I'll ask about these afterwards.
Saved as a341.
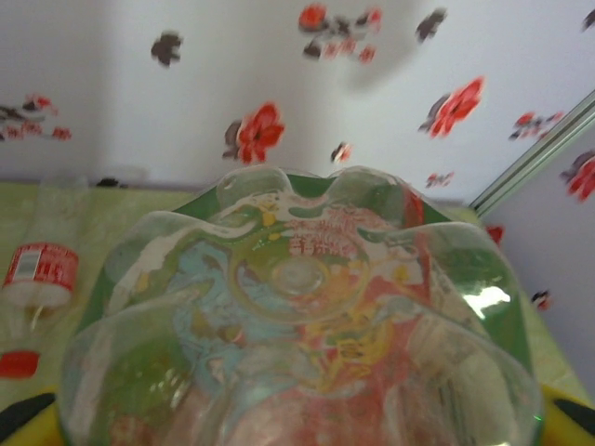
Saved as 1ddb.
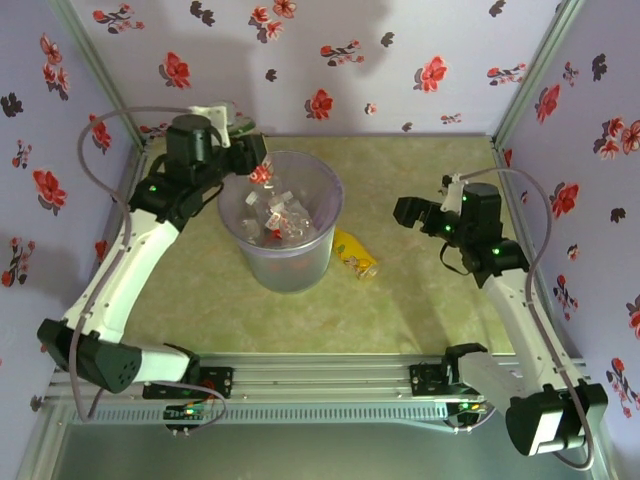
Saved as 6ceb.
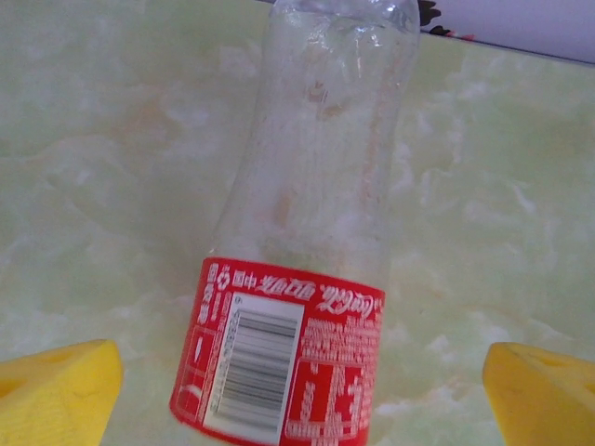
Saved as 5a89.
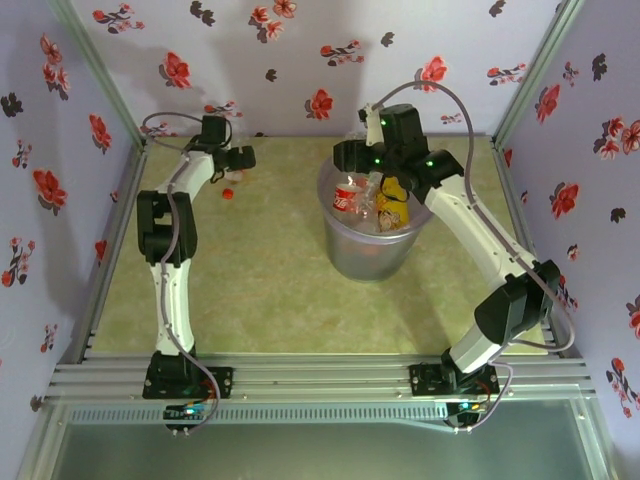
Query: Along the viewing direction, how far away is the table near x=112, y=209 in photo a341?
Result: approx. 51.4 cm
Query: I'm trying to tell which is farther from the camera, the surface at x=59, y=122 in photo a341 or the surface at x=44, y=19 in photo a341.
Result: the surface at x=59, y=122 in photo a341
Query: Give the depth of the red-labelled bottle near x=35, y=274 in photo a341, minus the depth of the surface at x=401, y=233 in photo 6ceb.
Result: 19.8 cm
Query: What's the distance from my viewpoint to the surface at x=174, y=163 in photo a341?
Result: approx. 55.2 cm
